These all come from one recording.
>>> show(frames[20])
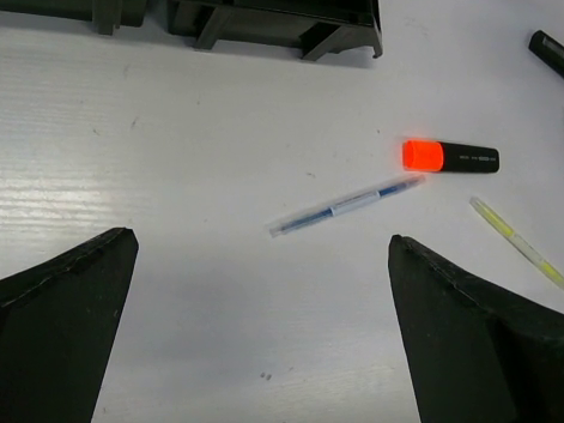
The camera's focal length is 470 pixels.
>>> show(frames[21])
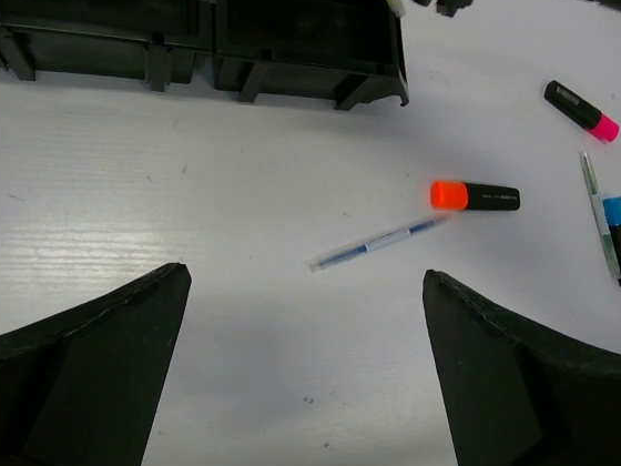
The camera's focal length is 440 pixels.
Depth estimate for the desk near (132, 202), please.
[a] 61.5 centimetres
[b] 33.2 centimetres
[b] 33.2 centimetres
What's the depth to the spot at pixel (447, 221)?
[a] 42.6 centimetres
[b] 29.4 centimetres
[a] 42.6 centimetres
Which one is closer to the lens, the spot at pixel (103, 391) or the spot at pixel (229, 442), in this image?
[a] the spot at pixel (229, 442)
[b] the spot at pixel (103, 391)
[b] the spot at pixel (103, 391)
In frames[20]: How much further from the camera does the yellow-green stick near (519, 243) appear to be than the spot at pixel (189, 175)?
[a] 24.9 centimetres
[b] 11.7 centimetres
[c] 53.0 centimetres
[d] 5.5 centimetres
[b] 11.7 centimetres
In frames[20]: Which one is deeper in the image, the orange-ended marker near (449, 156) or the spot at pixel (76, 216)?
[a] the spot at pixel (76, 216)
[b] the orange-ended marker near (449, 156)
[b] the orange-ended marker near (449, 156)
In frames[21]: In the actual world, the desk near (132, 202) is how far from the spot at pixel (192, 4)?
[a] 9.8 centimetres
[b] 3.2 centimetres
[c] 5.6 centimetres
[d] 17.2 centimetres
[d] 17.2 centimetres
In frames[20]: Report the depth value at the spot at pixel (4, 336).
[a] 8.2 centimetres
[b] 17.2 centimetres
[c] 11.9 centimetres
[a] 8.2 centimetres
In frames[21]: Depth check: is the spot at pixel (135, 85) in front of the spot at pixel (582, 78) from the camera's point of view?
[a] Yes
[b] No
[a] Yes
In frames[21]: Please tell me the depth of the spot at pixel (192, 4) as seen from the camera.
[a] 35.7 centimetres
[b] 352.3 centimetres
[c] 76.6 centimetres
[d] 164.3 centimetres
[a] 35.7 centimetres
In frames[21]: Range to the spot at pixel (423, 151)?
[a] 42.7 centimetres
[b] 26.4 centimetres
[a] 42.7 centimetres
